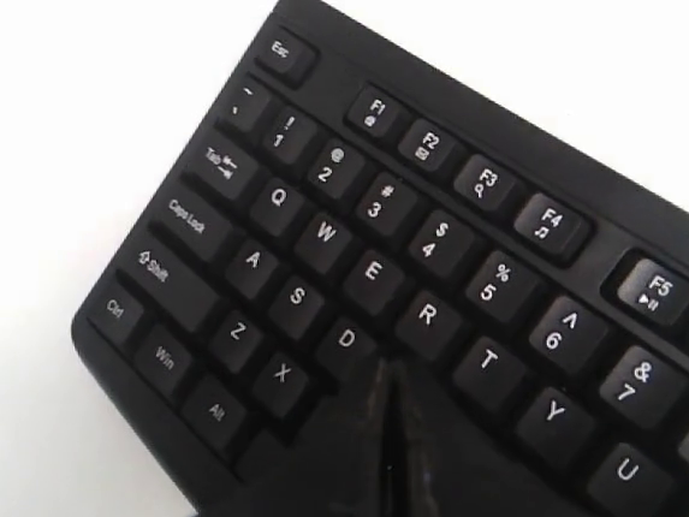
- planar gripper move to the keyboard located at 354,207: 9 millimeters left / 30 millimeters up.
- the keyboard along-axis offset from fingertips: 61 millimeters.
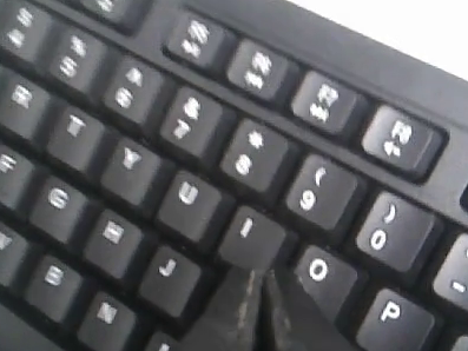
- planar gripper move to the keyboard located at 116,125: 39 millimeters left / 31 millimeters up.
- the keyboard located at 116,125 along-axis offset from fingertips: 54 millimeters.
